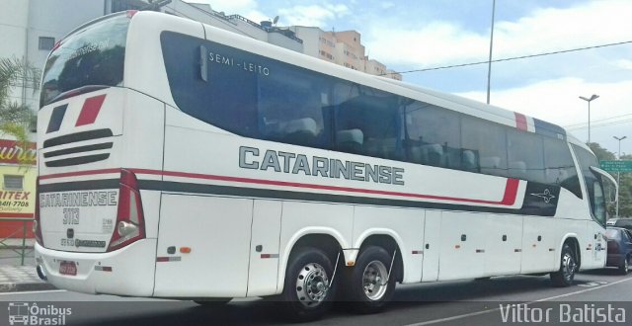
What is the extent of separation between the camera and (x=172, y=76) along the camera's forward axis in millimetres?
6746

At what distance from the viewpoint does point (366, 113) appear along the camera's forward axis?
30.6 feet

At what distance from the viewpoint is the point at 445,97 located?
1097 centimetres

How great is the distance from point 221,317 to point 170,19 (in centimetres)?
431

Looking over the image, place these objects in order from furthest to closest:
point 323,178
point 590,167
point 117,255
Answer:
point 590,167 → point 323,178 → point 117,255

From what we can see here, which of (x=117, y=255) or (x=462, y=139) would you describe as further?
(x=462, y=139)

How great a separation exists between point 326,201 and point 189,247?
234cm

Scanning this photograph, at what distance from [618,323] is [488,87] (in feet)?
63.7

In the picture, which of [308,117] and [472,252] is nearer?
[308,117]

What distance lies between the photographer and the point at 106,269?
6332mm

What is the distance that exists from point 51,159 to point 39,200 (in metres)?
0.63

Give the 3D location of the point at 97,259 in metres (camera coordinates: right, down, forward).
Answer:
(-2.38, 1.05, 6.41)

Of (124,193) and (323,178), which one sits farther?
(323,178)

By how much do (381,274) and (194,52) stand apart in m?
4.55

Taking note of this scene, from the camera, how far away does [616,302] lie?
37.7ft

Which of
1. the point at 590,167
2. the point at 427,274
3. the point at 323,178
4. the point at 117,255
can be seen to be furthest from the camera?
the point at 590,167

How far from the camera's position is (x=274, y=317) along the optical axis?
8.61 meters

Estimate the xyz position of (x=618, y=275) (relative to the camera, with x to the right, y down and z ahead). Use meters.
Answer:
(9.38, 3.47, 18.23)

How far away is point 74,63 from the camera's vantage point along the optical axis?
24.2 ft

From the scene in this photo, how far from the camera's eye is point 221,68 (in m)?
7.29

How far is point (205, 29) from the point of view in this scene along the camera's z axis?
7238 mm

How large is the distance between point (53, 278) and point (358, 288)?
4197 millimetres

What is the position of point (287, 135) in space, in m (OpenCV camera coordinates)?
(-0.38, -0.37, 7.96)
